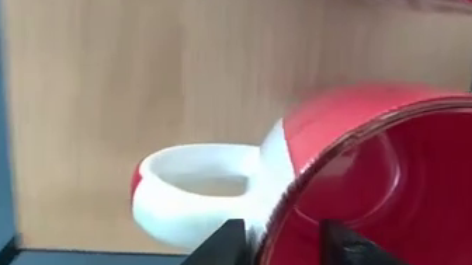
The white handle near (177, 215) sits 5 in from the camera.
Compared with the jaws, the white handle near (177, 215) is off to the left.
